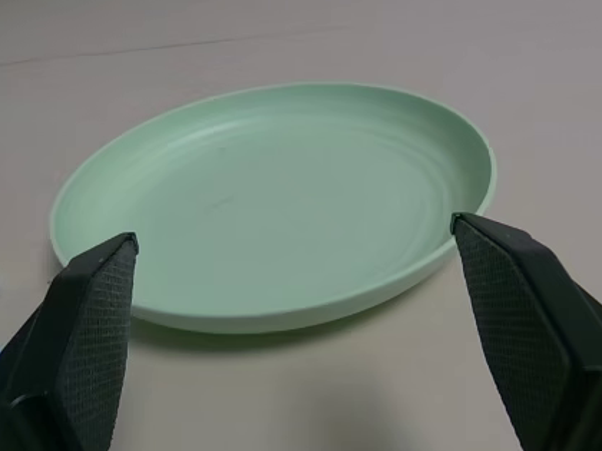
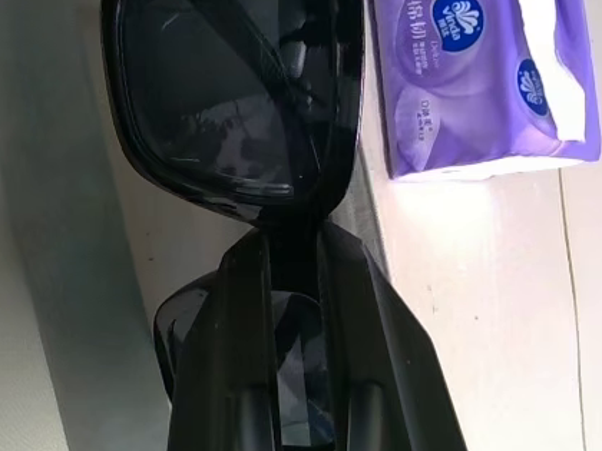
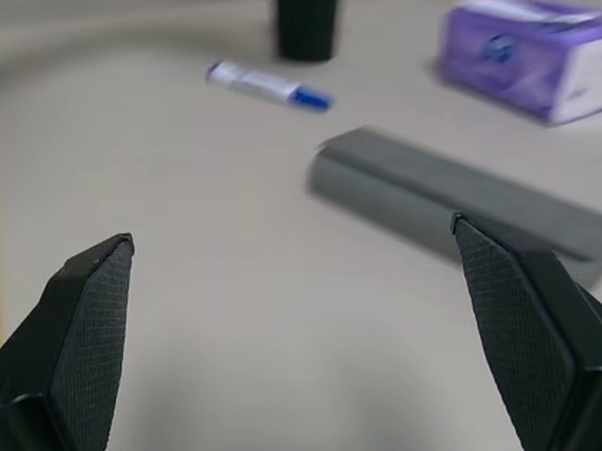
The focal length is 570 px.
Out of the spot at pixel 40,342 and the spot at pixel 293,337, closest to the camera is the spot at pixel 40,342.
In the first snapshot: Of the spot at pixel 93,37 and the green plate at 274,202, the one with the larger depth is the spot at pixel 93,37.
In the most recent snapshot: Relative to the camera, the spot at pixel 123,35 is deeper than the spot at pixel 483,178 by 330 millimeters.
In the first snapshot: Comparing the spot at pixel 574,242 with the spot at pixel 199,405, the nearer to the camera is the spot at pixel 199,405.
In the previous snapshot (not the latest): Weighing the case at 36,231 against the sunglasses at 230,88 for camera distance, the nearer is the sunglasses.
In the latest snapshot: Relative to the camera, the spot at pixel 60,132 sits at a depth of 406 millimeters.
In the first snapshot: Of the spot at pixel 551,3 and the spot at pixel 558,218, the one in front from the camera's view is the spot at pixel 558,218.
